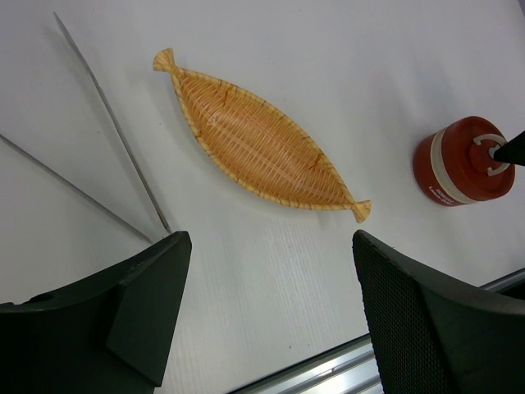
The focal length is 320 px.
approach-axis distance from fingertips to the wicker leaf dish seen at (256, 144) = 0.224 m
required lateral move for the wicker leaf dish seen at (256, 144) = left
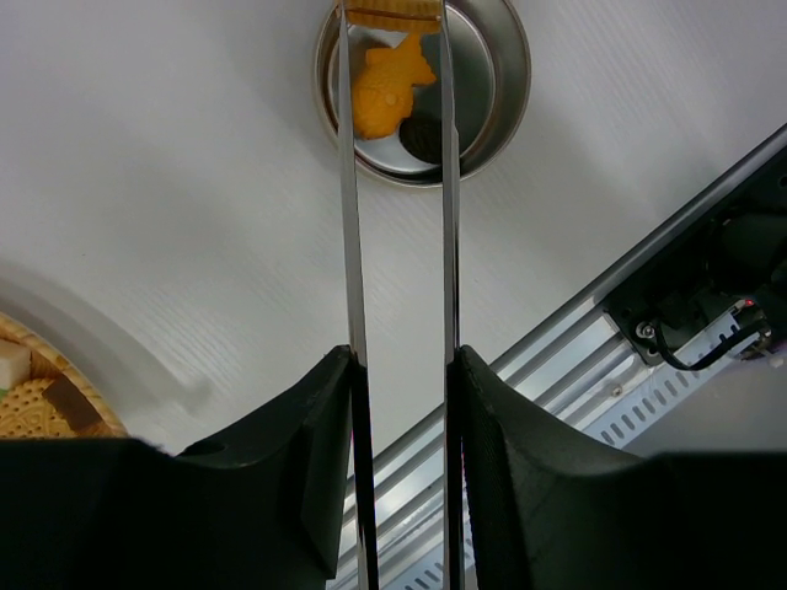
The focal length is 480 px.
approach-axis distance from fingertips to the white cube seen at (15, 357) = 0.075 m
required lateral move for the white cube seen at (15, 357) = left
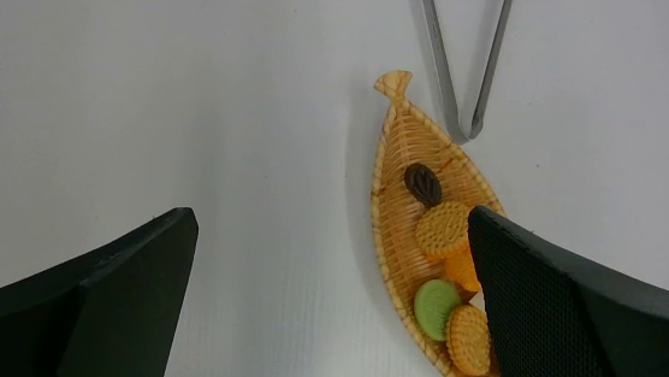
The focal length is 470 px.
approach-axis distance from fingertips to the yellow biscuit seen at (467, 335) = 0.038 m
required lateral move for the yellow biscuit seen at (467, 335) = right
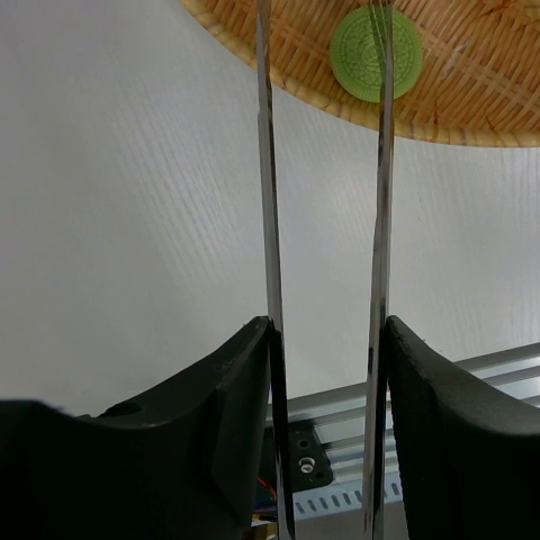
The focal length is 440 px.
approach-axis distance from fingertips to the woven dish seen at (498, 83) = 0.125 m
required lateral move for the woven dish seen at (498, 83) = right
